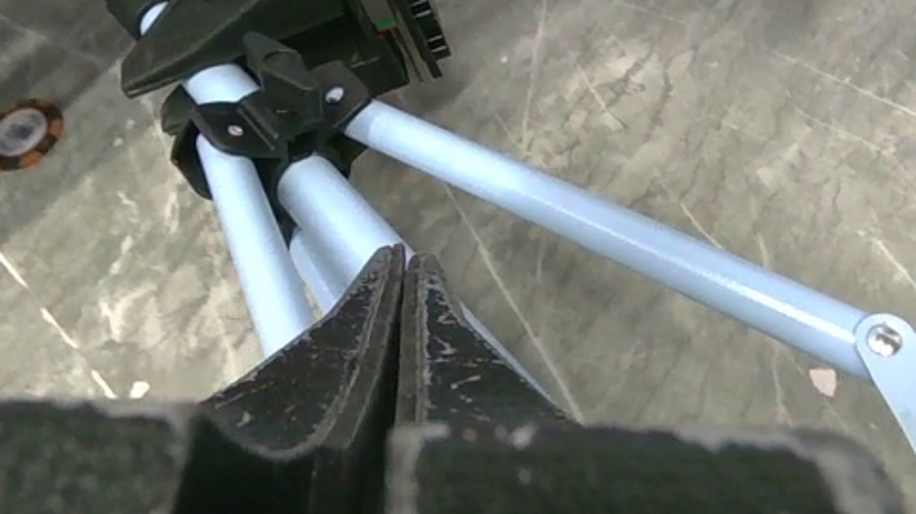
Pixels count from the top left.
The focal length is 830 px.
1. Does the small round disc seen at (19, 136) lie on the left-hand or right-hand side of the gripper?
left
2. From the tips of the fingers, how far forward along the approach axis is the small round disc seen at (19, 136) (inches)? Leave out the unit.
6.8
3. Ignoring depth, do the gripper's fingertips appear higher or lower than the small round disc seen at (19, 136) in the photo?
lower
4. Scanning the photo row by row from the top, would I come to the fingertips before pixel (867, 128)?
no
